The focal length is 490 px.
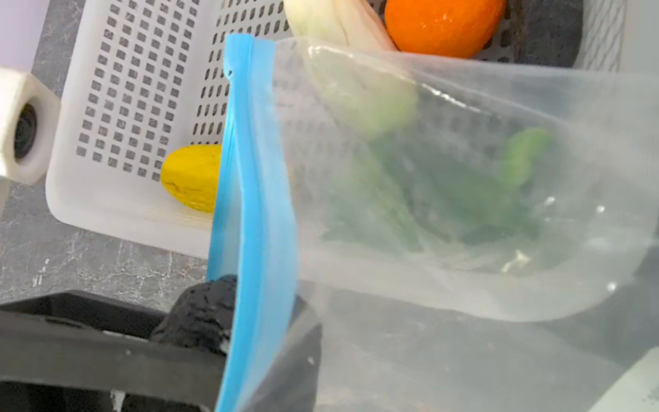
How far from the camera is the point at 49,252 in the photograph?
481 mm

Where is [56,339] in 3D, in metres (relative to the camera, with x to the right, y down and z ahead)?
(-0.061, 0.029, 0.100)

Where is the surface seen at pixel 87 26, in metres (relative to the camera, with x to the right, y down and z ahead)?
(-0.193, -0.137, 0.357)

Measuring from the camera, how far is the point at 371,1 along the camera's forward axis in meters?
0.356

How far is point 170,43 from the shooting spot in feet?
1.339

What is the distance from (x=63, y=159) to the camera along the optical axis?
1.115 ft

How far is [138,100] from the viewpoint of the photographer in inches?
15.29

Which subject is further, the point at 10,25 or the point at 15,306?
the point at 10,25

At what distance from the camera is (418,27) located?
289 millimetres

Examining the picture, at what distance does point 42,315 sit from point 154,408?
6.7 cm

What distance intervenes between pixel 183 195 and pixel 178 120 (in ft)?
0.326

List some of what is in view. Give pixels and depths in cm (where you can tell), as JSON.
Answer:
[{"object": "white leafy vegetable", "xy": [325, 6], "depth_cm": 31.4}, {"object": "blue zipper", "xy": [249, 202]}]

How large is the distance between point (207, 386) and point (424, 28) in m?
0.232

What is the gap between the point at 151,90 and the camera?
1.301 feet

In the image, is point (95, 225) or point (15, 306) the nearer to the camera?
point (15, 306)

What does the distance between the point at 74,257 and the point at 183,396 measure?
0.420 m

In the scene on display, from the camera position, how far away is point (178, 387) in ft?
0.350
